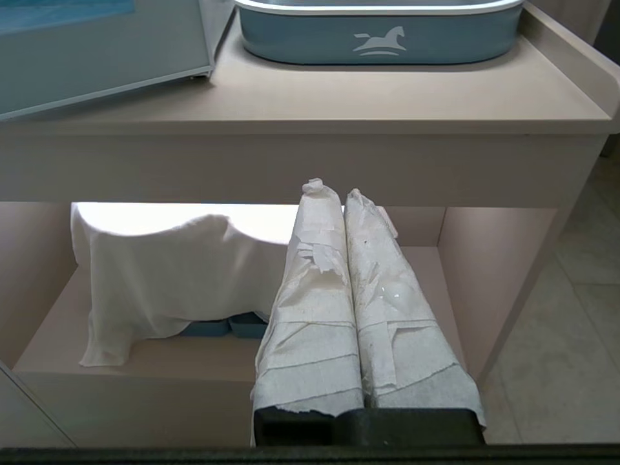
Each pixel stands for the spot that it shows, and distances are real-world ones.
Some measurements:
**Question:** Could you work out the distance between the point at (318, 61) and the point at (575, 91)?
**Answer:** Approximately 264 mm.

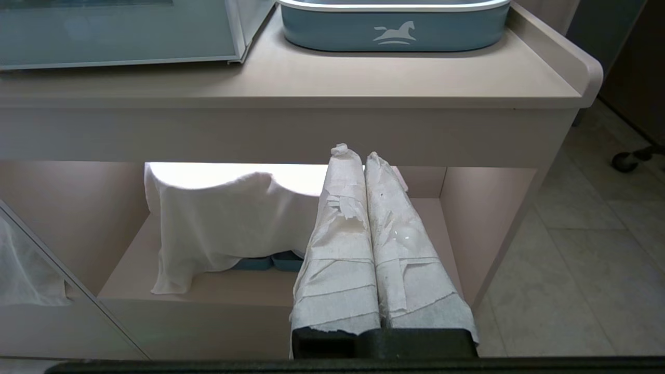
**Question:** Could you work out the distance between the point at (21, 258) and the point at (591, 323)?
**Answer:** Approximately 1605 mm.

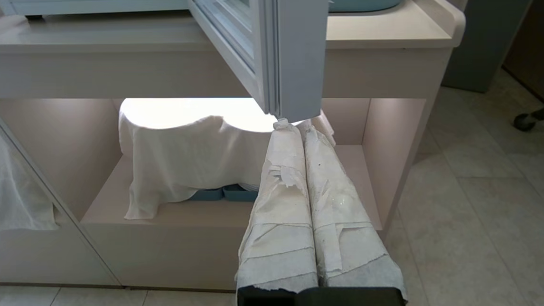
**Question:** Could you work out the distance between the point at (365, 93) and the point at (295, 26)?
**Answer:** Approximately 346 mm.

